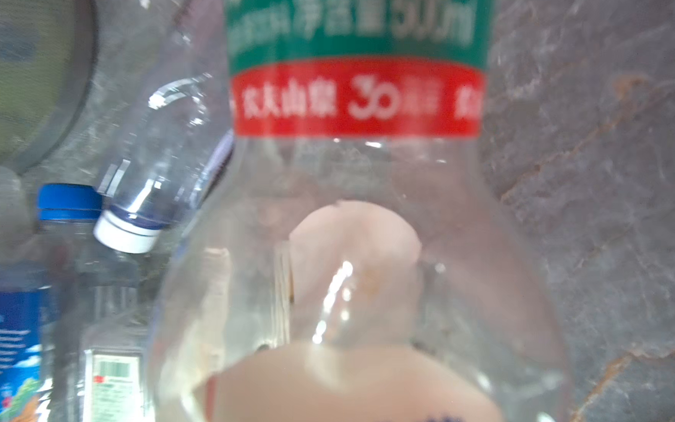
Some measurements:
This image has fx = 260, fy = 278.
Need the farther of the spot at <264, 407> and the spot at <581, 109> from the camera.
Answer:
spot at <581, 109>
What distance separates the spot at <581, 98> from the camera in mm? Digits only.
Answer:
162
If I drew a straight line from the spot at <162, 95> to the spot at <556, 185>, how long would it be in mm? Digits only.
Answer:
239
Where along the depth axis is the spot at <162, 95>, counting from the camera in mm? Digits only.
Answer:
142
